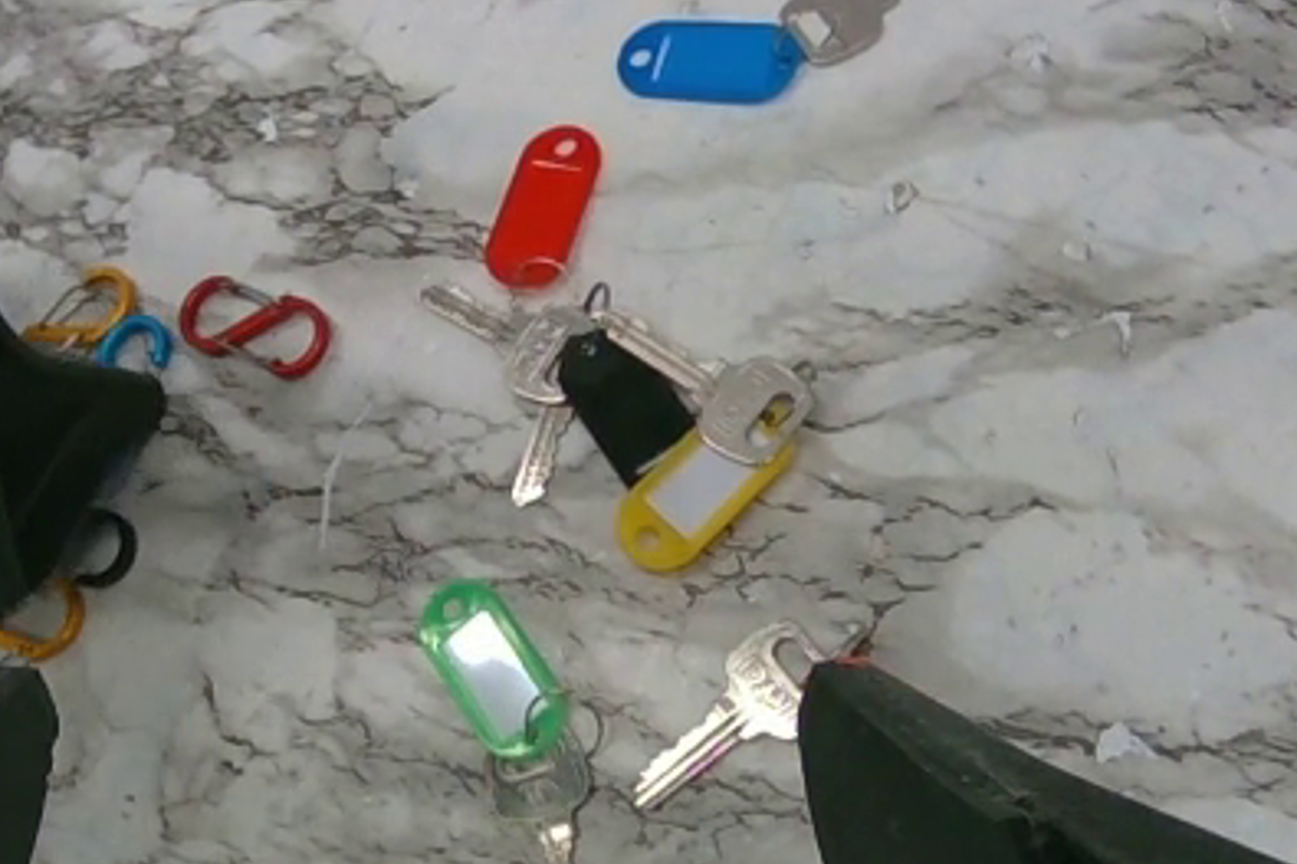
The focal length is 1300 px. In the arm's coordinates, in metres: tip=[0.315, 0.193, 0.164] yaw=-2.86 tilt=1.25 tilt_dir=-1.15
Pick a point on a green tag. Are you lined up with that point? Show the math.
Green tag: at (481, 648)
Where the gripper would land, going straight down: (700, 833)
Error right in the image ≈ -0.049 m
Error up in the image ≈ 0.045 m
Image right, in the arm's axes = (cos(yaw), sin(yaw)) = (cos(-2.86), sin(-2.86)) = (-0.961, -0.278)
Image up, in the arm's axes = (-sin(yaw), cos(yaw)) = (0.278, -0.961)
Move = error right × image right + error up × image up = -0.049 × (-0.961, -0.278) + 0.045 × (0.278, -0.961) = (0.060, -0.030) m
Target = tip + move = (0.315, 0.193) + (0.060, -0.030) = (0.375, 0.163) m
Length of the move = √(0.060² + (-0.030)²) = 0.067 m
Lined up (within 0.02 m)? 0.067 ≥ 0.02, so no
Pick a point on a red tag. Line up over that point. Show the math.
Red tag: at (536, 221)
Where the gripper would land, going straight down: (700, 833)
Error right in the image ≈ -0.030 m
Error up in the image ≈ 0.154 m
Image right, in the arm's axes = (cos(yaw), sin(yaw)) = (cos(-2.86), sin(-2.86)) = (-0.961, -0.278)
Image up, in the arm's axes = (-sin(yaw), cos(yaw)) = (0.278, -0.961)
Move = error right × image right + error up × image up = -0.030 × (-0.961, -0.278) + 0.154 × (0.278, -0.961) = (0.072, -0.140) m
Target = tip + move = (0.315, 0.193) + (0.072, -0.140) = (0.387, 0.053) m
Length of the move = √(0.072² + (-0.140)²) = 0.157 m
Lined up already (within 0.02 m)? 0.157 ≥ 0.02, so no
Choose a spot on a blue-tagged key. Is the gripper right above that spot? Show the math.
Blue-tagged key: at (707, 64)
Where the gripper would land, going straight down: (700, 833)
Error right in the image ≈ 0.017 m
Error up in the image ≈ 0.191 m
Image right, in the arm's axes = (cos(yaw), sin(yaw)) = (cos(-2.86), sin(-2.86)) = (-0.961, -0.278)
Image up, in the arm's axes = (-sin(yaw), cos(yaw)) = (0.278, -0.961)
Move = error right × image right + error up × image up = 0.017 × (-0.961, -0.278) + 0.191 × (0.278, -0.961) = (0.037, -0.188) m
Target = tip + move = (0.315, 0.193) + (0.037, -0.188) = (0.352, 0.005) m
Length of the move = √(0.037² + (-0.188)²) = 0.192 m
Lined up (within 0.02 m)? 0.192 ≥ 0.02, so no
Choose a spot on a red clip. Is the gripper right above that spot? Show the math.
Red clip: at (274, 310)
Where the gripper would land, going straight down: (700, 833)
Error right in the image ≈ -0.108 m
Error up in the image ≈ 0.146 m
Image right, in the arm's axes = (cos(yaw), sin(yaw)) = (cos(-2.86), sin(-2.86)) = (-0.961, -0.278)
Image up, in the arm's axes = (-sin(yaw), cos(yaw)) = (0.278, -0.961)
Move = error right × image right + error up × image up = -0.108 × (-0.961, -0.278) + 0.146 × (0.278, -0.961) = (0.144, -0.110) m
Target = tip + move = (0.315, 0.193) + (0.144, -0.110) = (0.459, 0.083) m
Length of the move = √(0.144² + (-0.110)²) = 0.181 m
Lined up (within 0.02 m)? 0.181 ≥ 0.02, so no
